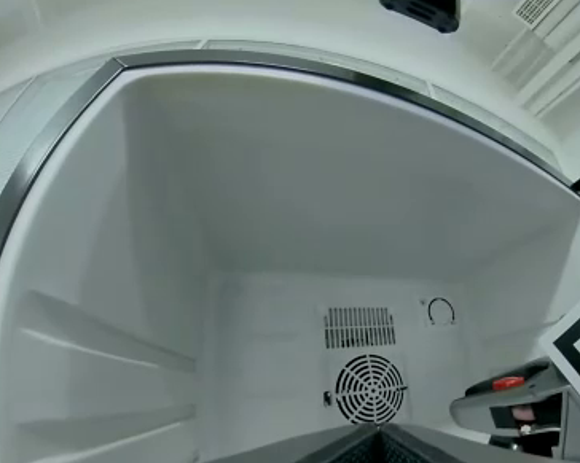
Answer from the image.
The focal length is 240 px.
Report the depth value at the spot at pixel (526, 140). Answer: 86.2 cm
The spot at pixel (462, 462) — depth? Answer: 3.8 cm
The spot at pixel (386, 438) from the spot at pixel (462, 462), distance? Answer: 3.5 cm
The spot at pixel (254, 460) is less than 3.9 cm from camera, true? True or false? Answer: false
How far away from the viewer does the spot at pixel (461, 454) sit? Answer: 4.2 cm
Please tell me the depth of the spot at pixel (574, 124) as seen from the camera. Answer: 105.1 cm
